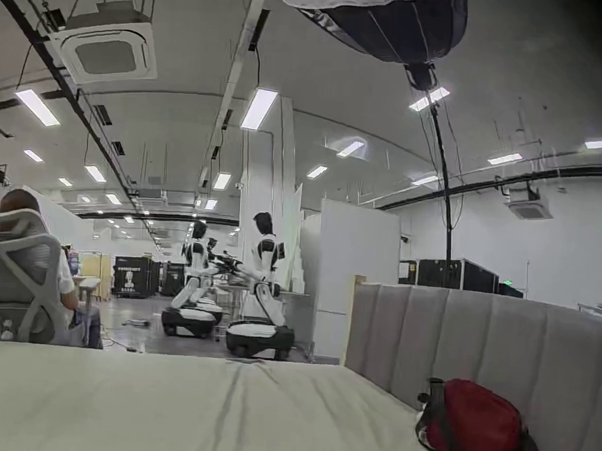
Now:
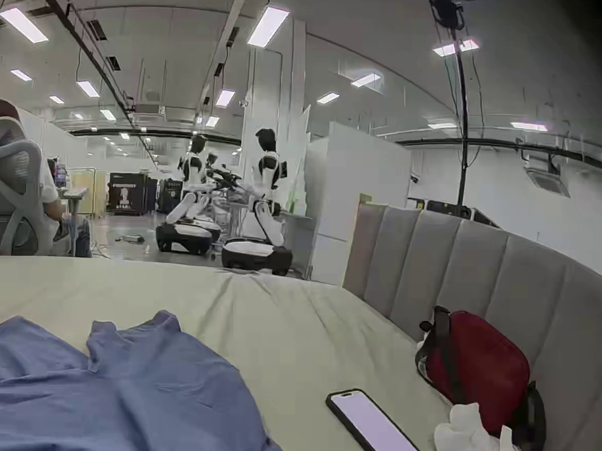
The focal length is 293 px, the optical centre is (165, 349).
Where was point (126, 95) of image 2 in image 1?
[130, 179]
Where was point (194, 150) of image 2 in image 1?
[196, 235]
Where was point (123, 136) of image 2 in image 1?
[127, 219]
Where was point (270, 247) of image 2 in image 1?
[273, 327]
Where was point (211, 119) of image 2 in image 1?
[210, 201]
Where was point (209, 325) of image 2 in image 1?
[225, 418]
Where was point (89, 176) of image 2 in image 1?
[95, 259]
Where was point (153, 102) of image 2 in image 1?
[155, 186]
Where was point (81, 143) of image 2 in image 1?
[88, 226]
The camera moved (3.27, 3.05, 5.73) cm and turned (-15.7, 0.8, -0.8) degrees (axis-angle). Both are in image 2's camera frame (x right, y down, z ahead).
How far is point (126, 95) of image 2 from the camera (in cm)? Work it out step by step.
In image 1: (130, 179)
Lens distortion: too large to triangulate
Depth ~ 554.0 cm
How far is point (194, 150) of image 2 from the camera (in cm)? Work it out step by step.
In image 1: (196, 235)
Lens distortion: too large to triangulate
Depth ~ 304.2 cm
